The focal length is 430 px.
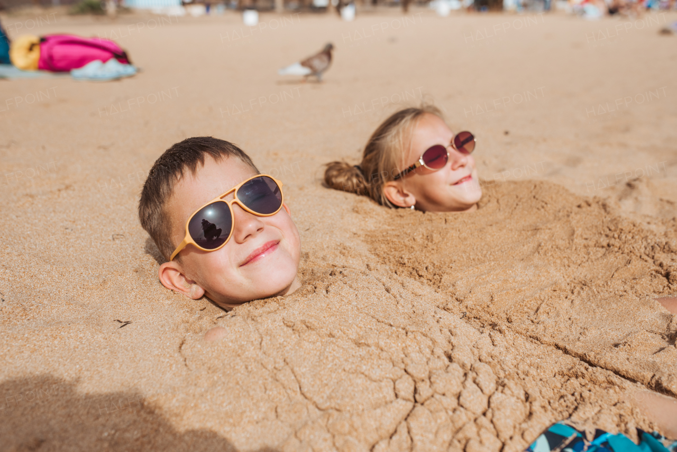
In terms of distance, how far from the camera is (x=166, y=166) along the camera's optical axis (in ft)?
6.32

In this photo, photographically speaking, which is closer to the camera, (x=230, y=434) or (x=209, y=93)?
(x=230, y=434)

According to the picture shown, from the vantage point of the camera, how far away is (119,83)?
21.7 feet

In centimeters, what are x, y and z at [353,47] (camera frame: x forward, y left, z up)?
(1125, -39, 462)

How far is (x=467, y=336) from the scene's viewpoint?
5.71 ft

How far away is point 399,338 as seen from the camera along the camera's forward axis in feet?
5.50

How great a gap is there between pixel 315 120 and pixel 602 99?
12.7 ft

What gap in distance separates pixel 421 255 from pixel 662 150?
313cm

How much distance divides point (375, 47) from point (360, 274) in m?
10.2

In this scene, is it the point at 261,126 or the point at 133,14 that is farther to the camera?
the point at 133,14

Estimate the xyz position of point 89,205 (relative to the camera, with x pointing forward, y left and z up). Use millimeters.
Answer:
(2896, 1667, 136)

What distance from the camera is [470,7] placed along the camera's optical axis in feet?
78.5

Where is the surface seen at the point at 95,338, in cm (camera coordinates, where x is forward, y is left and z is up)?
(171, 96, -44)

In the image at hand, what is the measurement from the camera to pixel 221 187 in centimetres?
186

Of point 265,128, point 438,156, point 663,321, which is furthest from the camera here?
point 265,128

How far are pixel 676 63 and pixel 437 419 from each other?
31.4 ft

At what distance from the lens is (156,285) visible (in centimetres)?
210

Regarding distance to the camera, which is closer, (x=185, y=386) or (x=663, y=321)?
(x=185, y=386)

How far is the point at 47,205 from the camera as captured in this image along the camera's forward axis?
2826 mm

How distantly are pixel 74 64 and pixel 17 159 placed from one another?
4.33m

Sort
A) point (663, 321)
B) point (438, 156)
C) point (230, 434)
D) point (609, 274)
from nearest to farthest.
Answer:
1. point (230, 434)
2. point (663, 321)
3. point (609, 274)
4. point (438, 156)

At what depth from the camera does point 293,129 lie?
462cm

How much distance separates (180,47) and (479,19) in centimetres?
1369
